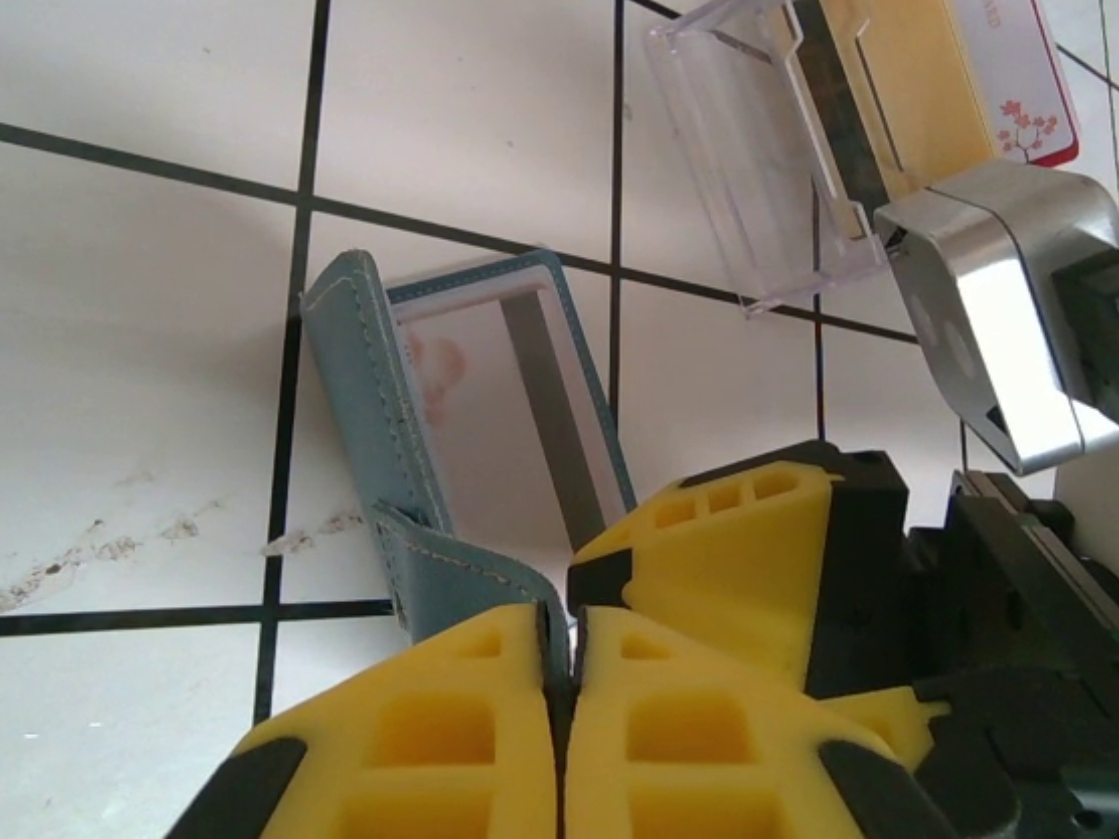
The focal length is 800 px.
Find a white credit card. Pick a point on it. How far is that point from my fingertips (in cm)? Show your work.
Where the fingertips would meet: pixel (561, 650), depth ≈ 9.4 cm
White credit card: pixel (1003, 25), depth ≈ 27.8 cm
Ahead = object depth − fingertip depth = 27.8 − 9.4 = 18.4 cm
Right of the fingertips ≈ 15.9 cm
Down from the fingertips ≈ -15.3 cm
Distance = √(ahead² + right² + down²) = √(18.4² + 15.9² + (-15.3)²) = 28.7 cm
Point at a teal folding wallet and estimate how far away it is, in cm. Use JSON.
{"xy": [461, 381], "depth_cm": 21.7}
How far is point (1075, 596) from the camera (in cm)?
12.6
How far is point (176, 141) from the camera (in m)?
0.185
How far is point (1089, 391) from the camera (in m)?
0.111
